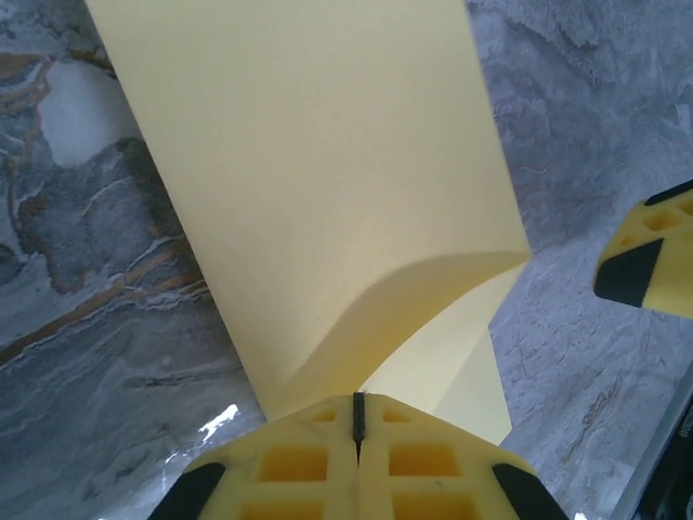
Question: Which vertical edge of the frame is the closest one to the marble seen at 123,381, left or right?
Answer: Left.

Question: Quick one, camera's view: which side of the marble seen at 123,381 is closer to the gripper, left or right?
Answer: Right.

